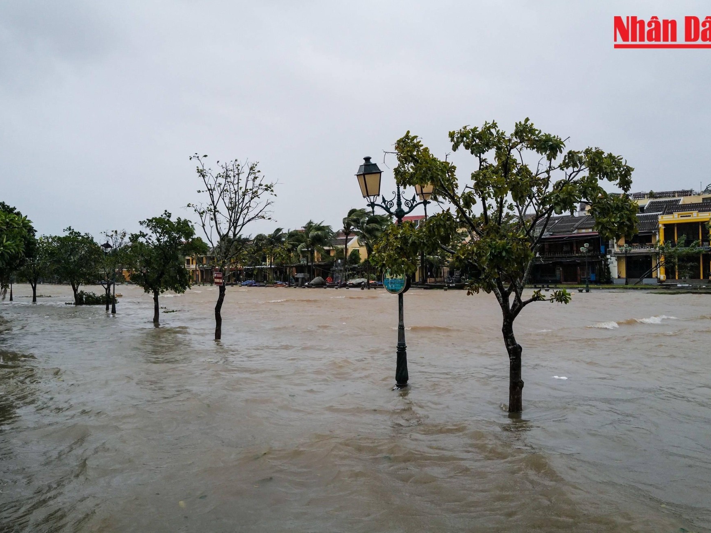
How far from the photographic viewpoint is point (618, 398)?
823 cm

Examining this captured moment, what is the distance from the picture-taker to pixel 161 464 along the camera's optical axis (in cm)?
517

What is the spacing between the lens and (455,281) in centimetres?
5440

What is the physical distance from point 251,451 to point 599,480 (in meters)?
3.74

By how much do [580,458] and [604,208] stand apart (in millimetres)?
2825

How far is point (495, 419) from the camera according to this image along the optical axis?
6934mm

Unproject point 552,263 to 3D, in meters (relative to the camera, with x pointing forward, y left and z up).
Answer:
(54.59, -22.24, 0.34)

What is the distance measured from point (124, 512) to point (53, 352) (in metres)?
10.8

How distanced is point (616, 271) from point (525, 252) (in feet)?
172

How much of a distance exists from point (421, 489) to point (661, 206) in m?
58.0

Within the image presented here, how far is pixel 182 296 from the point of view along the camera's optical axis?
49.8 metres

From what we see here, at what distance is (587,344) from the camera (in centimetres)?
1429

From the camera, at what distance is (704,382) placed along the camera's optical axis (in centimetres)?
941

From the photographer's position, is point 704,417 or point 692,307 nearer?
point 704,417

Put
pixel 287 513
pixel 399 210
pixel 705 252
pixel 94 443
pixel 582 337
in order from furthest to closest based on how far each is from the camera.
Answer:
pixel 705 252 > pixel 582 337 > pixel 399 210 > pixel 94 443 > pixel 287 513

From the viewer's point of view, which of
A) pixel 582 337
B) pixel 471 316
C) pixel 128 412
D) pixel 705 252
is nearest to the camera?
pixel 128 412

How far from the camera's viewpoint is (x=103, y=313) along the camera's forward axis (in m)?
26.8

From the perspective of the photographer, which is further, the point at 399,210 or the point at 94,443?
the point at 399,210

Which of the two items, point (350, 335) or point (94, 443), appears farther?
point (350, 335)

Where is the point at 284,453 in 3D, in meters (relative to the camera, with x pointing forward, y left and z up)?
(5.54, 0.82, -2.17)

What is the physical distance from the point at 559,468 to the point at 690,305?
1128 inches

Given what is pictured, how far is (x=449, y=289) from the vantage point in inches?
1988

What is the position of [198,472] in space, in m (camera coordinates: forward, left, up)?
(4.96, 1.64, -2.15)
